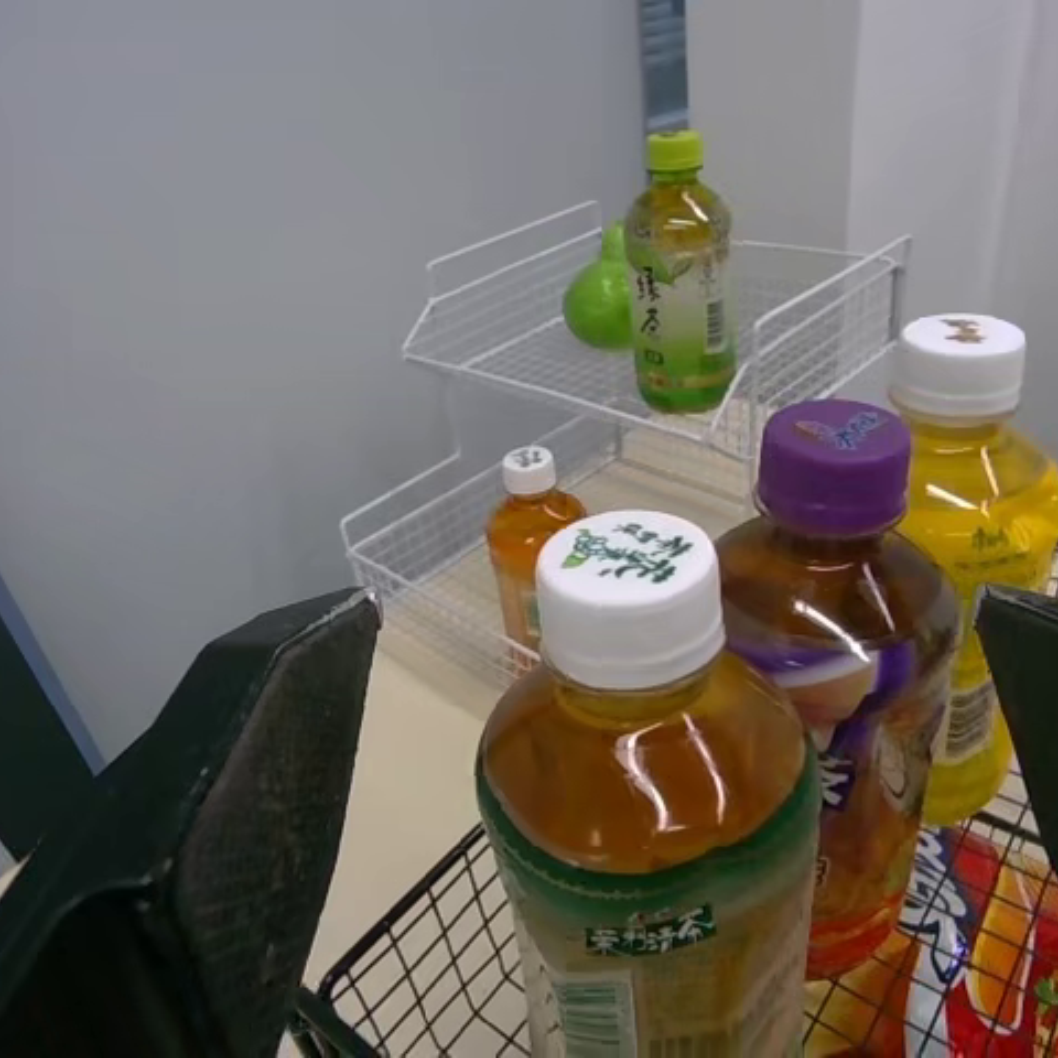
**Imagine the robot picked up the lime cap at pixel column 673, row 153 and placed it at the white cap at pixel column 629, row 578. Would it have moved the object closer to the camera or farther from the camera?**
Closer

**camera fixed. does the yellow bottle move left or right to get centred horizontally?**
Left

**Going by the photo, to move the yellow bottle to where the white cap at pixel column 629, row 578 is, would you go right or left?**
Left

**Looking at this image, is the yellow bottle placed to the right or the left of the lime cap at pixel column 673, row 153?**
Right

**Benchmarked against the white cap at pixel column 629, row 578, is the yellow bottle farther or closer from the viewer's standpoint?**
Farther

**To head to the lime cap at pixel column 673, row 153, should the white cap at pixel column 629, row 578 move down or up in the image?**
Up

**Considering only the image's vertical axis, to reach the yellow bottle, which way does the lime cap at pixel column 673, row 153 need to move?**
Down

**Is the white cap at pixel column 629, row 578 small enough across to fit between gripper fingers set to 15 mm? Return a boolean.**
False

